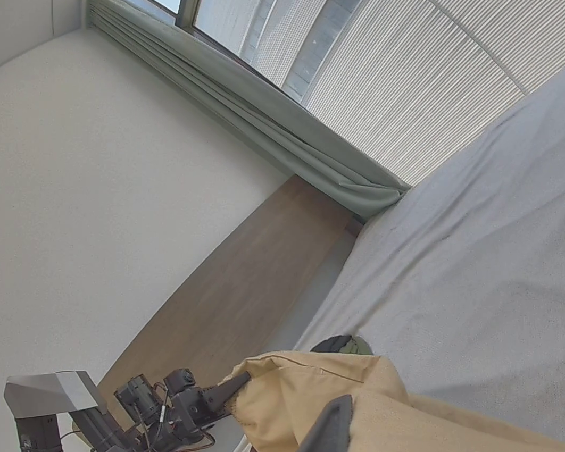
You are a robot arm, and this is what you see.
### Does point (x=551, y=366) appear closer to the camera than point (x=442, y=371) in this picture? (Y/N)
Y

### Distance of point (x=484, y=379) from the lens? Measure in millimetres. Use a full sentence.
Point (x=484, y=379) lies at roughly 209 mm from the camera.

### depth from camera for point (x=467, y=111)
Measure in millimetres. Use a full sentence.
Relative to the camera, point (x=467, y=111) sits at a depth of 921 mm.

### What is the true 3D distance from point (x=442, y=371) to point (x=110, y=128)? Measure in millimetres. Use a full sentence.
The Euclidean distance from point (x=442, y=371) to point (x=110, y=128) measures 1652 mm.

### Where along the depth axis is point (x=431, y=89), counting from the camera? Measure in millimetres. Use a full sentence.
By my estimate, point (x=431, y=89) is 963 mm from the camera.

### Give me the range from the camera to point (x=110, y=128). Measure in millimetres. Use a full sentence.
From the lens, point (x=110, y=128) is about 1321 mm away.

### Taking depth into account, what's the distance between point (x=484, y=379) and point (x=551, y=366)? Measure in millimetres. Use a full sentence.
Between point (x=484, y=379) and point (x=551, y=366), the distance is 78 mm.

